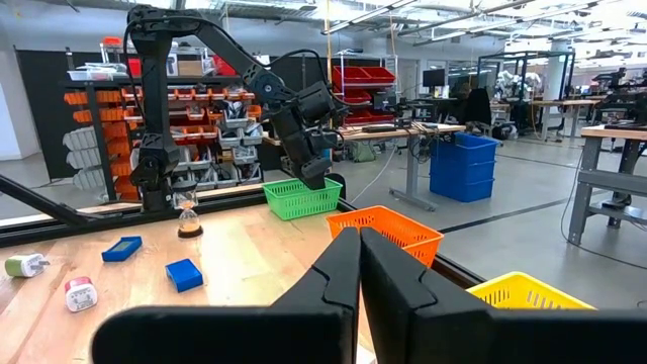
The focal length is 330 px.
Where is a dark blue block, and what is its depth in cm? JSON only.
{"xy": [185, 276], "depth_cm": 44.9}
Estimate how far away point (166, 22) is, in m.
0.587
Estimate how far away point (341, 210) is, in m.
0.721
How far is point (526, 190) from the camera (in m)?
3.174
